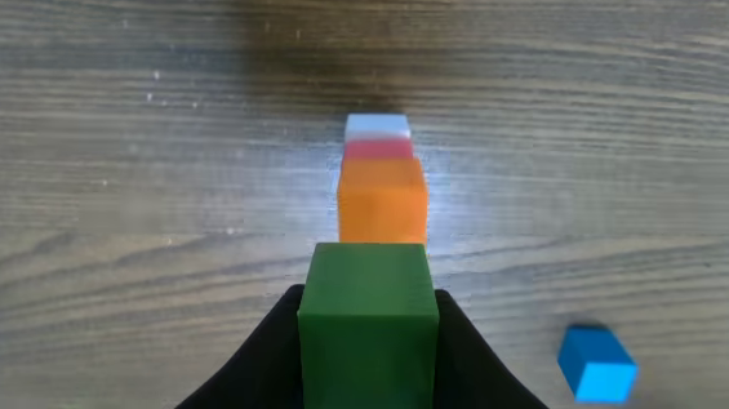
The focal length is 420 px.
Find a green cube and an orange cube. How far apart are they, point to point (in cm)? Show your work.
Green cube: at (369, 314), depth ≈ 8.5 cm
Orange cube: at (383, 189), depth ≈ 12.4 cm
Gap in the image plane ≈ 2.5 cm
Depth gap = 12.4 − 8.5 = 3.9 cm
Distance = √(gap in the image plane² + depth gap²) = √(2.5² + 3.9²) = 4.6 cm
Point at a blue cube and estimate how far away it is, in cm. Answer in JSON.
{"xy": [598, 368], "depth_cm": 21.3}
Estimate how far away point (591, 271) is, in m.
0.22
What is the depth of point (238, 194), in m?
0.21
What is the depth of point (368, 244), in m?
0.10
